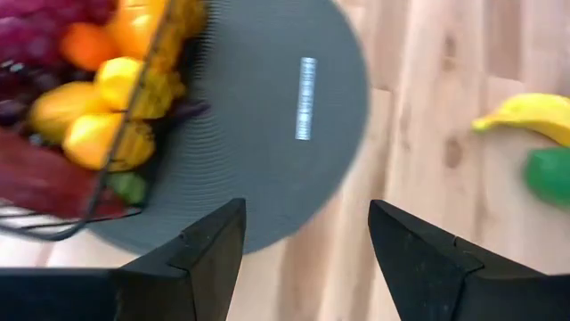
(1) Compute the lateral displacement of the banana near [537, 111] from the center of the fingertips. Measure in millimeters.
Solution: 234 mm right.
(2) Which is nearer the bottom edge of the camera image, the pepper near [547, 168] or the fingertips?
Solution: The fingertips.
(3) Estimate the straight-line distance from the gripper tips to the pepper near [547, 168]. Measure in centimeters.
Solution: ~27.3 cm.
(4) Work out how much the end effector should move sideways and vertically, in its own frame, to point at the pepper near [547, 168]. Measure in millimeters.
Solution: 227 mm right, 38 mm down.
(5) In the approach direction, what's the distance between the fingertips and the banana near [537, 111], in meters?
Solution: ~0.183 m.
